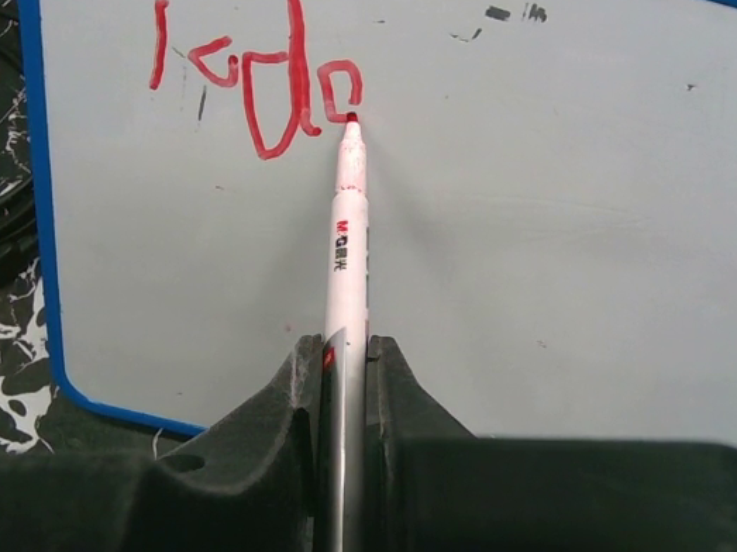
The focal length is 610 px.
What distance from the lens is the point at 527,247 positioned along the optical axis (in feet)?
0.645

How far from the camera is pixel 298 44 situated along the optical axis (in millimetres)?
170

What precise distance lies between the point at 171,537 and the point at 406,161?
15.9cm

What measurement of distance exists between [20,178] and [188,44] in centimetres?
18.9

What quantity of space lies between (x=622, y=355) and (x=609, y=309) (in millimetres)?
22

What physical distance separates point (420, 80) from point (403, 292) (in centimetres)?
7.2

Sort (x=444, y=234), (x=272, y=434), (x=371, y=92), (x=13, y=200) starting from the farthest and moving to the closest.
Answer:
(x=13, y=200)
(x=444, y=234)
(x=371, y=92)
(x=272, y=434)

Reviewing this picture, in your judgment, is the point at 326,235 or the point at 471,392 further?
the point at 471,392

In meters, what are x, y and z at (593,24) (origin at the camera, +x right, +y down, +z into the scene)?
(0.060, -0.067, 0.160)

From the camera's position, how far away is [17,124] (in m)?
0.321

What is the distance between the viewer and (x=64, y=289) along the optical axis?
8.80 inches

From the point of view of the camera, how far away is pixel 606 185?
18.3 cm

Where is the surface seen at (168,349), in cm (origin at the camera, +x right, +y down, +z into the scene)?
(-7.6, 2.8, 23.3)

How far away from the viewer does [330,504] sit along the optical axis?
94mm

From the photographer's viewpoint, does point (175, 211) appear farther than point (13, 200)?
No

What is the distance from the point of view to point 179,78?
0.582ft

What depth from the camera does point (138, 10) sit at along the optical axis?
0.168 m

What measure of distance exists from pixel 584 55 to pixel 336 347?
105 millimetres

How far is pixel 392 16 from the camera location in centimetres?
16.3

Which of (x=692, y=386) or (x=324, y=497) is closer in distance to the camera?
(x=324, y=497)

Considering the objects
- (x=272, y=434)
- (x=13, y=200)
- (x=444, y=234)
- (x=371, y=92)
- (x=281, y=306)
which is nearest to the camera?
(x=272, y=434)

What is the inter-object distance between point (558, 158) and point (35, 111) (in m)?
0.159

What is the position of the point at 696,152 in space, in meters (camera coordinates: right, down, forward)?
(0.096, -0.036, 0.175)
